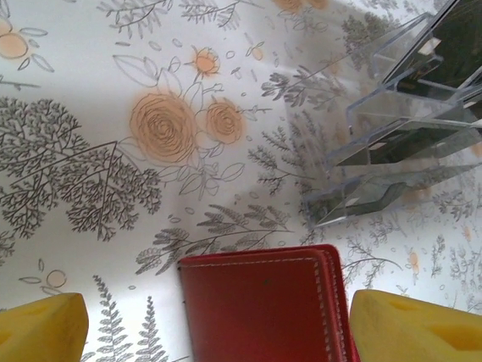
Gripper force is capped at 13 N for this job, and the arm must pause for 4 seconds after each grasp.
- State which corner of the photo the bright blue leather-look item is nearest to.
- The leather-look item is red, not blue, and it's at the bottom centre.
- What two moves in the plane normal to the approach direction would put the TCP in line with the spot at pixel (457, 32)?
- Needs 12.5 centimeters to the right and 6.9 centimeters up to point at the spot at pixel (457, 32).
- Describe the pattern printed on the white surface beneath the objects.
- It has orange flowers with grey and black line-drawn leaves and branches.
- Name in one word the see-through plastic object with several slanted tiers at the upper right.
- Holder
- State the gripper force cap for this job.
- 13 N
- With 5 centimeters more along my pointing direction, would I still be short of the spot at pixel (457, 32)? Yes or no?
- yes
